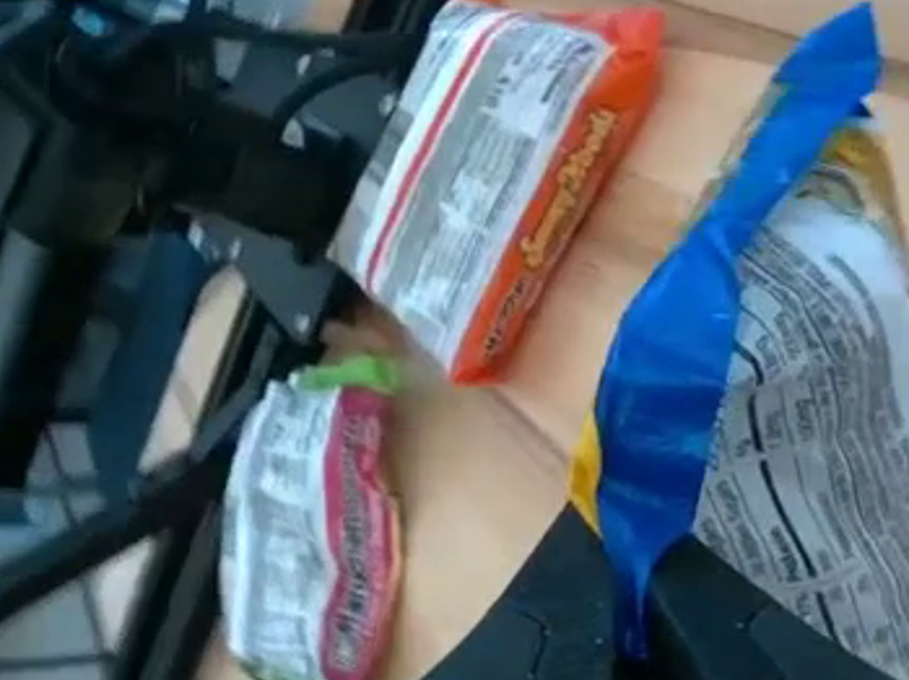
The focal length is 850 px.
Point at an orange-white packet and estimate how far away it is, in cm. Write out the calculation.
Location: (523, 105)
Edge pixels: (402, 319), (567, 16)
Span in pixels = sqrt((567 - 402)^2 + (319 - 16)^2) = 345 px
True span: about 12.2 cm
Distance from the camera = focal length * true span / span in pixels = 850 * 12.2 / 345 = 30.1 cm
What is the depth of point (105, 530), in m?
0.405
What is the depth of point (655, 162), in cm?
28.2
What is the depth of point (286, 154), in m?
0.380
